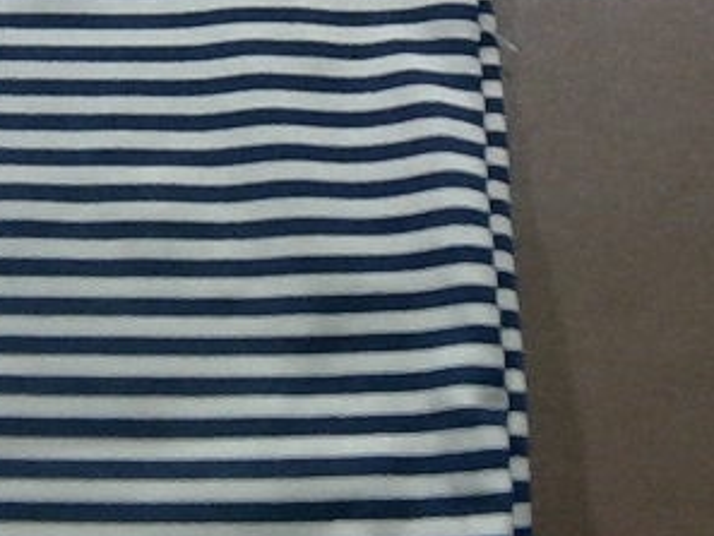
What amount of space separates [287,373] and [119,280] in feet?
0.10

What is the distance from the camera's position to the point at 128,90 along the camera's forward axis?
19.1 cm

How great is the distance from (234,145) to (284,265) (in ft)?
0.07

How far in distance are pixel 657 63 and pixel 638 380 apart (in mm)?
56

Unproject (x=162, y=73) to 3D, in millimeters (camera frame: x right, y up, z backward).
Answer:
(-34, 34, -191)

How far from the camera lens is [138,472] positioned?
0.17m

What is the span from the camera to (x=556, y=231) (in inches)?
7.30

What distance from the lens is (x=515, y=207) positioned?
0.612ft

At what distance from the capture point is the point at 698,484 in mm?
175

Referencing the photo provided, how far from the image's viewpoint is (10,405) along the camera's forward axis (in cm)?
17.8

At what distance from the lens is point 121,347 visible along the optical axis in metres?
0.18

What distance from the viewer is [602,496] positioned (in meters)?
0.17

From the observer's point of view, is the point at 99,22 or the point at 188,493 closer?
the point at 188,493

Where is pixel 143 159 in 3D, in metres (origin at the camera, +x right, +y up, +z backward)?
(-0.036, 0.018, -0.187)

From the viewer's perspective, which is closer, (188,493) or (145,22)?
(188,493)

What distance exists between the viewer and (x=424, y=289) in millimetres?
176

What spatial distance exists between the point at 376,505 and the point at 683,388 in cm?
5.2

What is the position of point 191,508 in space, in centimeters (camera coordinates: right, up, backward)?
(-2.5, -3.6, -17.3)

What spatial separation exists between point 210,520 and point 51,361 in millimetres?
35

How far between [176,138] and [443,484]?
7.2cm
